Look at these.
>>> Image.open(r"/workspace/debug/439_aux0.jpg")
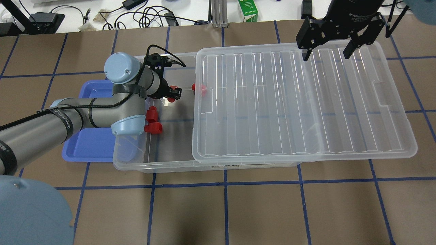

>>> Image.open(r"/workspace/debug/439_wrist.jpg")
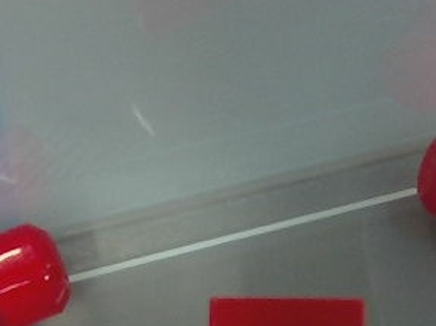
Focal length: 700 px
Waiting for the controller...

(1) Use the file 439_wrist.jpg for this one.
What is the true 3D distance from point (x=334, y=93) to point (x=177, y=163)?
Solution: 57 millimeters
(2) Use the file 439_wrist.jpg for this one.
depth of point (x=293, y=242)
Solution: 216 millimeters
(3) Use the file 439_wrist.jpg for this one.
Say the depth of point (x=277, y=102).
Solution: 231 millimeters
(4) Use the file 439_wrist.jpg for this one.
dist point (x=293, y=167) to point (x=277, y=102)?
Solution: 23 millimeters
